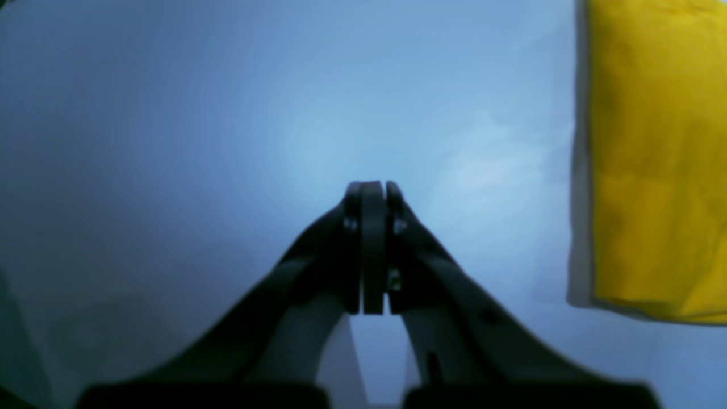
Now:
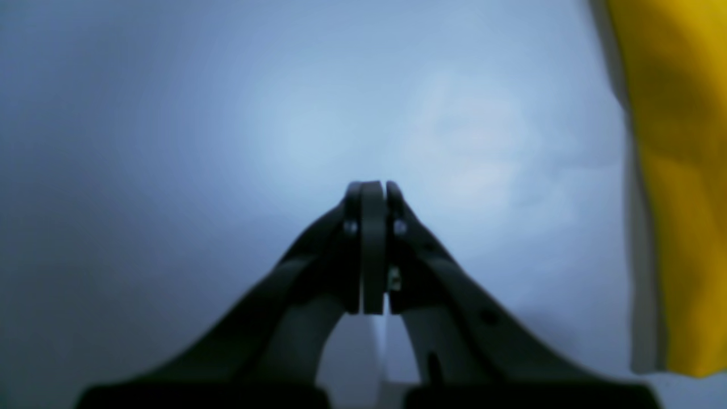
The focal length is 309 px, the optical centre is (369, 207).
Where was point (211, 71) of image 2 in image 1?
[320, 67]
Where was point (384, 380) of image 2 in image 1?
hidden
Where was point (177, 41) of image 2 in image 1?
[295, 44]
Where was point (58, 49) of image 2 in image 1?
[194, 42]
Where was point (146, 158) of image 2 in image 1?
[260, 128]
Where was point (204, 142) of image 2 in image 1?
[310, 118]
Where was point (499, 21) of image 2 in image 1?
[543, 48]
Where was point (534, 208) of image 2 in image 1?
[565, 182]
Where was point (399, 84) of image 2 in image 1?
[466, 86]
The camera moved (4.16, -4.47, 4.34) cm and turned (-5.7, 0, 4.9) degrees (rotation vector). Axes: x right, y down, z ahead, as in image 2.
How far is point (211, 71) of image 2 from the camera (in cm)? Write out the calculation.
In image 1: (320, 67)
Lens distortion: small
With the camera's turn undone = (320, 67) rotated by (5.7, 0, -4.9) degrees = (304, 33)
Shift in x = 304 - 211 = 93 px
Pixels from centre = 304 - 369 = -65 px
Depth = (focal length * move right - pixels from centre * move ahead) / shift = (309 * 4.16 - (-65) * 4.34) / 93 = (1285.44 - (-282.1)) / 93 = 1567.54 / 93 = 16.9 cm
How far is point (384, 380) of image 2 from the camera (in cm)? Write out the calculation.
In image 1: hidden, so can't triangulate
Depth ~ 15.1 cm
